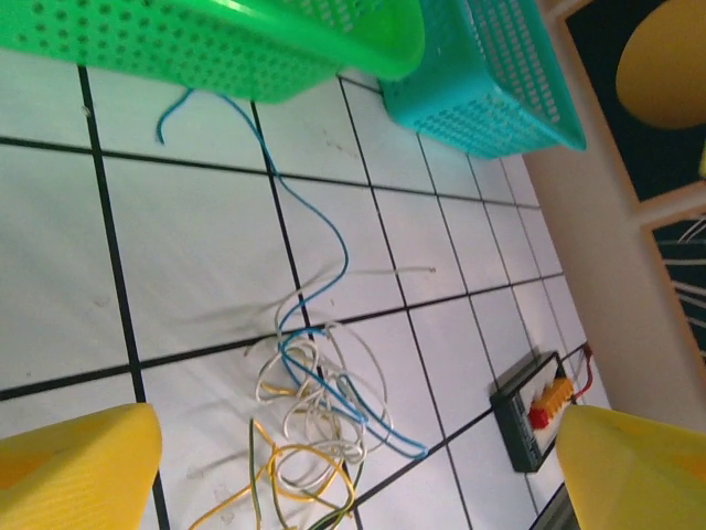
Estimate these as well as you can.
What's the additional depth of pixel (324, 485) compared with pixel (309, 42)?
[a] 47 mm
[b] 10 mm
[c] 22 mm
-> [a] 47 mm
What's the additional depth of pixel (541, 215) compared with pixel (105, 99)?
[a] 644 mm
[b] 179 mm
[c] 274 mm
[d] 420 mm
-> [d] 420 mm
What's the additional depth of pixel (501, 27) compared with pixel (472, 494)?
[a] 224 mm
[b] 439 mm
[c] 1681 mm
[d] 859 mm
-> [a] 224 mm
